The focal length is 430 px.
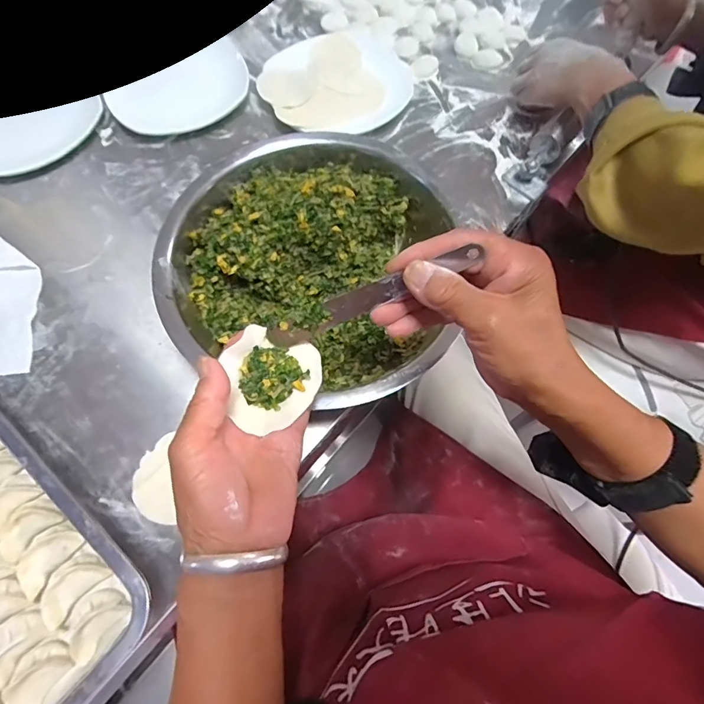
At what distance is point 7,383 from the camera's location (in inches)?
17.08

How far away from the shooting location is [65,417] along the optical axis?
423 millimetres

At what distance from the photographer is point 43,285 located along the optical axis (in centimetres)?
47.2

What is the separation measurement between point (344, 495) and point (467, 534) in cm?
24.5

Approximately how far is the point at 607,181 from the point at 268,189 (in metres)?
0.320

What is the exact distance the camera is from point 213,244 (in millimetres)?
404

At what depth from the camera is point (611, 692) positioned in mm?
180

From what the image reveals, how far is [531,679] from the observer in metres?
0.195

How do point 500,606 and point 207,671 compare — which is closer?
point 207,671

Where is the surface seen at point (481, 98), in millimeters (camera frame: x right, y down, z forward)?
(177, -346, 590)

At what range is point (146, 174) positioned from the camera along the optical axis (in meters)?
0.537

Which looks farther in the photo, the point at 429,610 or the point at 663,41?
the point at 663,41

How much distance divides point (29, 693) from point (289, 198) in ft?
1.482

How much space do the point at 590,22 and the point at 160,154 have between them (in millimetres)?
666

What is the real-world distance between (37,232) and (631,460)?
0.610m

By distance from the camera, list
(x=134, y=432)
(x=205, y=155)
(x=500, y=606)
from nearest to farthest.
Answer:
(x=500, y=606) → (x=134, y=432) → (x=205, y=155)

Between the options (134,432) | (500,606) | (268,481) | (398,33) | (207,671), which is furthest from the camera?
(398,33)

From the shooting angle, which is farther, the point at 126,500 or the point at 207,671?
the point at 126,500

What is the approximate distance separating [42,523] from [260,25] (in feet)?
2.303

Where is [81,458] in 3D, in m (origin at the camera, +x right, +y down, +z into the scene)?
(-0.256, 0.101, 0.409)

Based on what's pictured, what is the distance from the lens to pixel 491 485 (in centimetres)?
46.2

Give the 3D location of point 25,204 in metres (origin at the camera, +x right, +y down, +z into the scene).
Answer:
(-0.388, -0.176, 0.514)

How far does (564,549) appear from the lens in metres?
0.416
